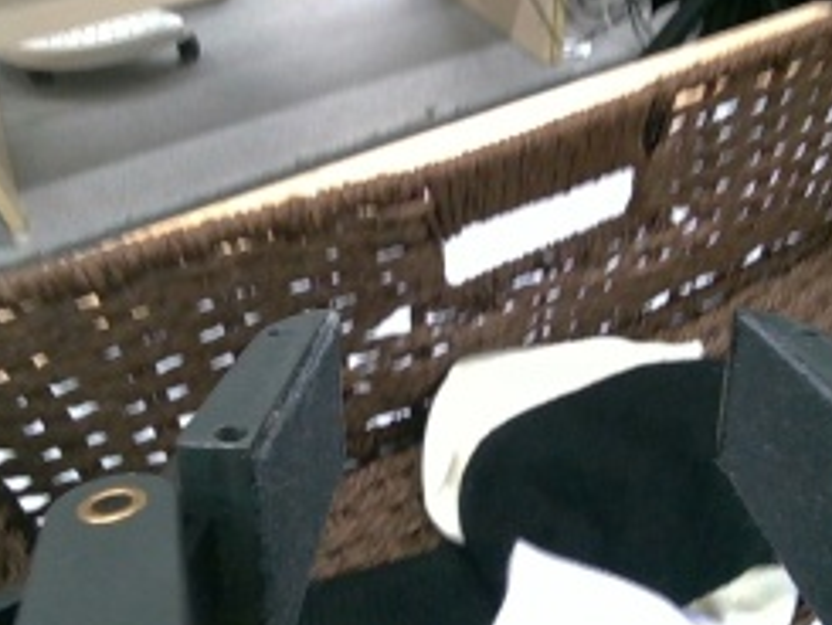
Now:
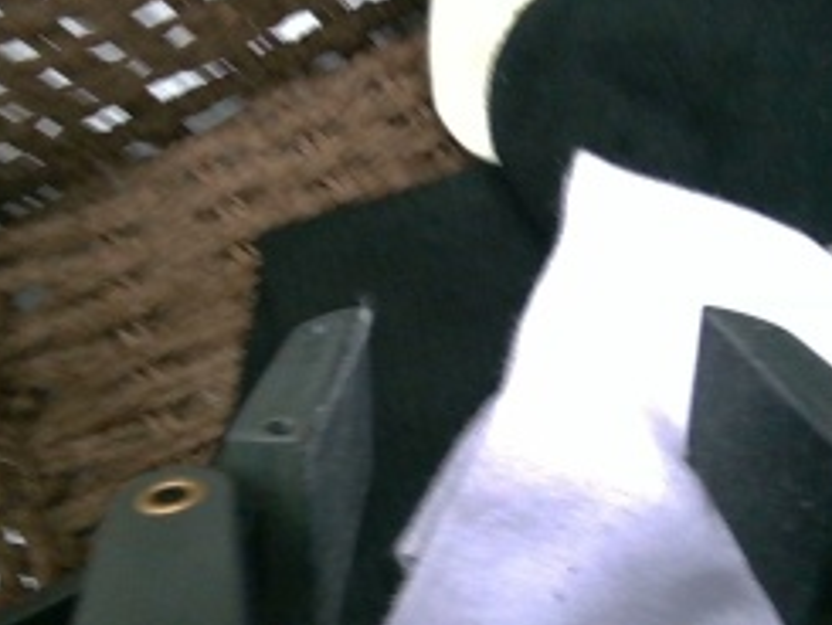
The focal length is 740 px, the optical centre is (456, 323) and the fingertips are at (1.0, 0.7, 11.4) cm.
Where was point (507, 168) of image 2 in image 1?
[471, 547]
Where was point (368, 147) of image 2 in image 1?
[374, 527]
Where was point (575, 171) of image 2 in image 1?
[516, 552]
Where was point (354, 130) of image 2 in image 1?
[364, 515]
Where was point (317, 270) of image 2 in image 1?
[335, 616]
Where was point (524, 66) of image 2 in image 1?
[483, 478]
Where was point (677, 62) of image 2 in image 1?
[580, 481]
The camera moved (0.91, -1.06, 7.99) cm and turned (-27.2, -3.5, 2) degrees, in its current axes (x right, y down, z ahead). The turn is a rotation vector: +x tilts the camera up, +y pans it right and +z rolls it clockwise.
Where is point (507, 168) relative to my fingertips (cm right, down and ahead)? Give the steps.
Same point in image 1: (471, 547)
Lens distortion: small, but the parallax is too slight for a reliable depth
Depth by eye ≈ 15.5 cm
Right of the camera = (x - centre x) × depth / focal length = (507 - 456) × 15.5 / 740 = 1.1 cm
Down from the camera = (y - centre y) × depth / focal length = (168 - 323) × 15.5 / 740 = -3.2 cm
From the fingertips = (right, down, depth) - fingertips = (1.1, -3.2, 15.5) - (1.0, 0.7, 11.4) = (0.1, -3.9, 4.1) cm
Between the fingers? no
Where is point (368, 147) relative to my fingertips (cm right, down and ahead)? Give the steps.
Same point in image 1: (374, 527)
Lens distortion: small
Corrected for the turn = (374, 527) rotated by (27.2, 3.5, -2) degrees = (422, 170)
Parallax in x = 422 - 368 = 54 px
Pixels from centre = 422 - 456 = -34 px
Depth = (focal length × move right - pixels from centre × move ahead) / parallax = (740 × 0.91 - (-34) × 7.99) / 54 = (673.4 - (-271.66)) / 54 = 945.06 / 54 = 17.5 cm
Right of the camera = (x - centre x) × depth / focal length = (368 - 456) × 17.5 / 740 = -2.1 cm
Down from the camera = (y - centre y) × depth / focal length = (147 - 323) × 17.5 / 740 = -4.2 cm
From the fingertips = (right, down, depth) - fingertips = (-2.1, -4.2, 17.5) - (1.0, 0.7, 11.4) = (-3.1, -4.9, 6.1) cm
Between the fingers? no
